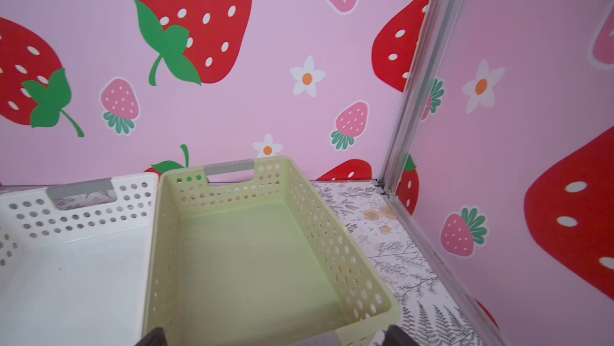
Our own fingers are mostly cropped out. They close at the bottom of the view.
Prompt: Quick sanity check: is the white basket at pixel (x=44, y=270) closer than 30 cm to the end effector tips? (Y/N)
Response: N

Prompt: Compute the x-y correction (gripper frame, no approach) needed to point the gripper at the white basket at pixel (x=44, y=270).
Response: left 31.0 cm and down 13.2 cm

